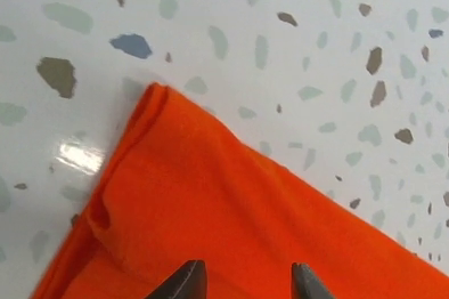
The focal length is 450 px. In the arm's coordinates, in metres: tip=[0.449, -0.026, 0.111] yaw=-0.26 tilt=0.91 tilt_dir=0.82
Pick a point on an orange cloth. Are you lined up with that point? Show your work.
Orange cloth: pixel (185, 193)
Spot straight below the gripper: (158, 233)
Error right in the picture ≈ 0.014 m
Error up in the picture ≈ 0.020 m
Picture right, in the arm's axes = (cos(yaw), sin(yaw)) = (cos(-0.26), sin(-0.26)) = (0.966, -0.257)
Picture up, in the arm's axes = (-sin(yaw), cos(yaw)) = (0.257, 0.966)
Move = error right * picture right + error up * picture up = 0.014 * (0.966, -0.257) + 0.020 * (0.257, 0.966) = (0.019, 0.016) m
Goal = tip + move = (0.449, -0.026) + (0.019, 0.016) = (0.468, -0.010) m
Distance to move = sqrt(0.019^2 + 0.016^2) = 0.025 m
Lined up (within 0.02 m)? 0.025 >= 0.02, so no
